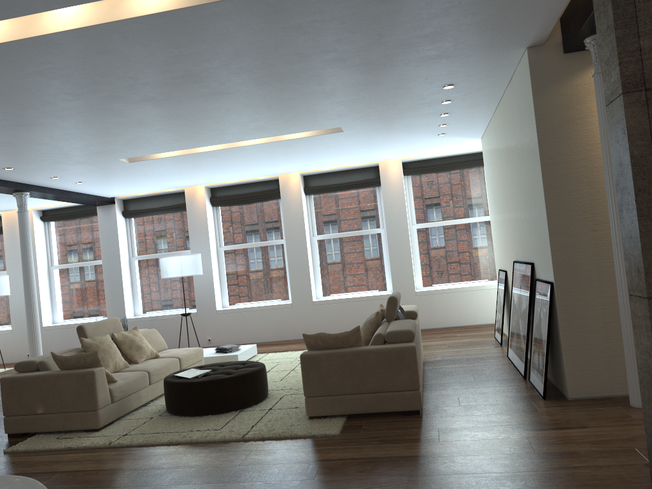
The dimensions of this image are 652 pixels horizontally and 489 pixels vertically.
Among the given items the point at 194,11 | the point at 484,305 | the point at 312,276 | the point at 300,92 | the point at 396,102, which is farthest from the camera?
the point at 312,276

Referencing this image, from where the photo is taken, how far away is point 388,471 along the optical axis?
3.58 metres

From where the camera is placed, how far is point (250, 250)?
10.8 metres

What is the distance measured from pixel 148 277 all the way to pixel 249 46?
7.86 metres

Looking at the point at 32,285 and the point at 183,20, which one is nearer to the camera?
the point at 183,20

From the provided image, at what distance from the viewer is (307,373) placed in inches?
192

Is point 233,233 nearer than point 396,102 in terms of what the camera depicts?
No

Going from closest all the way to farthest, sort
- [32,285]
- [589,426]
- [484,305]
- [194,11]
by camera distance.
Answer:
[194,11]
[589,426]
[32,285]
[484,305]

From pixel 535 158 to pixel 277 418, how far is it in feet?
10.6

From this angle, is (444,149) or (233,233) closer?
(444,149)

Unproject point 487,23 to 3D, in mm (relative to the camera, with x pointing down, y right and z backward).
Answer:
(-1643, 1199, -4193)

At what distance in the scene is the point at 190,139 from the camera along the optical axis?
6.81 m

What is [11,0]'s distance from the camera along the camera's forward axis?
315cm

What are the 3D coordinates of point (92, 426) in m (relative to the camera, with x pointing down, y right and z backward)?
(1.69, -2.16, -5.22)

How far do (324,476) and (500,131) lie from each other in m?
4.71

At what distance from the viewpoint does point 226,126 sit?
20.9 ft

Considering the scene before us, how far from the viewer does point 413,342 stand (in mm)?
4931

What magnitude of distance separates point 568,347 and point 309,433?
2.26m

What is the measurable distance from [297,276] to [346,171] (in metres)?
2.12

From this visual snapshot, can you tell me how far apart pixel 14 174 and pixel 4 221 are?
4.19 metres

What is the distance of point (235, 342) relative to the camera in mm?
10445

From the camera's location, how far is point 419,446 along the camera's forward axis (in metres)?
3.97

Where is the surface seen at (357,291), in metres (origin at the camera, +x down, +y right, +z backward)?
(0.86, 0.58, -10.39)
